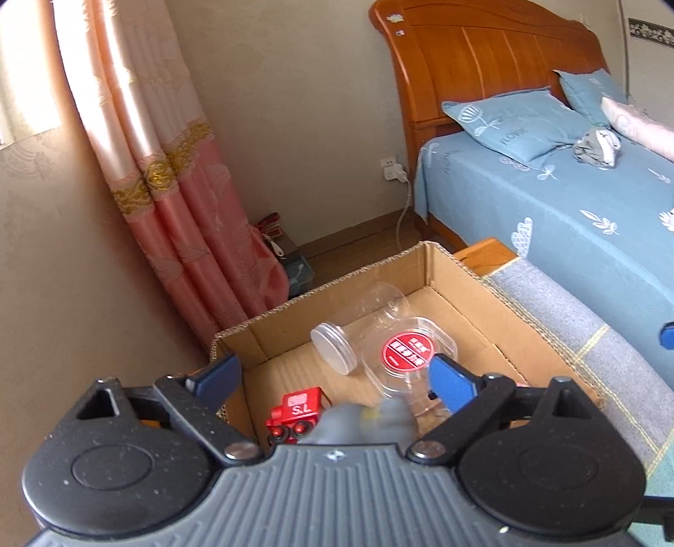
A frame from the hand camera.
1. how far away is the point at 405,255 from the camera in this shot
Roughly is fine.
33cm
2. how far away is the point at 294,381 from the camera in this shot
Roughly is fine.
30cm
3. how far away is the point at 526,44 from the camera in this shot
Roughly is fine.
102cm
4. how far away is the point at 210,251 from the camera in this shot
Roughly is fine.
58cm
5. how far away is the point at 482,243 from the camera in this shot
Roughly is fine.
43cm
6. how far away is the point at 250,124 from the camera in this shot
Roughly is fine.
105cm
